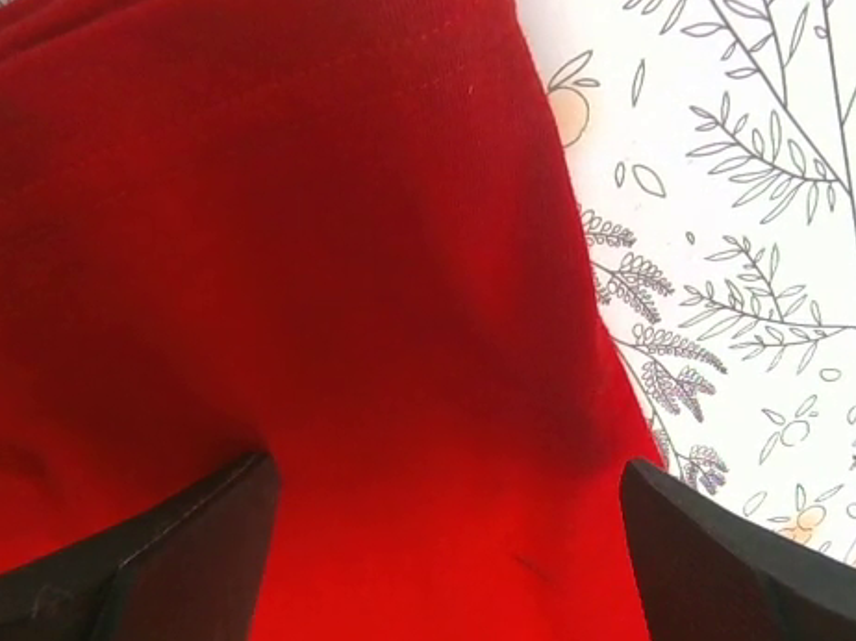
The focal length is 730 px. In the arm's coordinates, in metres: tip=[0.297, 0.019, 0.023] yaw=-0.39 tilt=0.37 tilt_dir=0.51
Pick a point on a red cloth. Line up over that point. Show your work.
Red cloth: pixel (226, 197)
Going straight down, the gripper lands at: (436, 456)
Gap right in the picture ≈ -0.033 m
Gap up in the picture ≈ 0.059 m
Picture right, in the arm's axes = (cos(yaw), sin(yaw)) = (cos(-0.39), sin(-0.39)) = (0.925, -0.380)
Picture up, in the arm's axes = (-sin(yaw), cos(yaw)) = (0.380, 0.925)
Move = gap right × picture right + gap up × picture up = -0.033 × (0.925, -0.380) + 0.059 × (0.380, 0.925) = (-0.008, 0.067) m
Goal = tip + move = (0.297, 0.019) + (-0.008, 0.067) = (0.289, 0.086) m
Length of the move = √((-0.008)² + 0.067²) = 0.067 m
Lined up before moving (within 0.02 m)? 0.067 ≥ 0.02, so no
